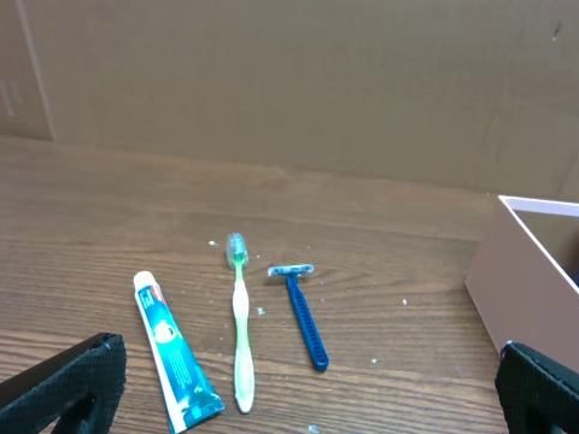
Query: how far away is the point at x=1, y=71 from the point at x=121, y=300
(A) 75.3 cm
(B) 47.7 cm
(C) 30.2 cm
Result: (B)
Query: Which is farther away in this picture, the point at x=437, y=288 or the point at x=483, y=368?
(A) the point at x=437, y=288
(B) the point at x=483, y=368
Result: (A)
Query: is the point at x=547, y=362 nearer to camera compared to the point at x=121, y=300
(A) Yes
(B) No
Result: (A)
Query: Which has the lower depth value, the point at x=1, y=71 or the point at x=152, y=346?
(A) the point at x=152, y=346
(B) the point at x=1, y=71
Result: (A)
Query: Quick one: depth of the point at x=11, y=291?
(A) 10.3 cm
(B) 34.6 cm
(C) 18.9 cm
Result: (B)
